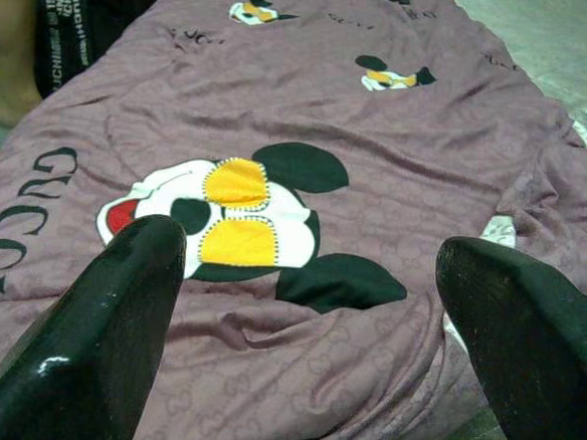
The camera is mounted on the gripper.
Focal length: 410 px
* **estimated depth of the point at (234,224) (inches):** 14.9
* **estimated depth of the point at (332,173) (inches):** 17.7
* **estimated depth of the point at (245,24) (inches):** 29.1
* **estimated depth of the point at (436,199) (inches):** 17.1
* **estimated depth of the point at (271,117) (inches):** 19.6
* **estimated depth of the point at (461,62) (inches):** 27.7
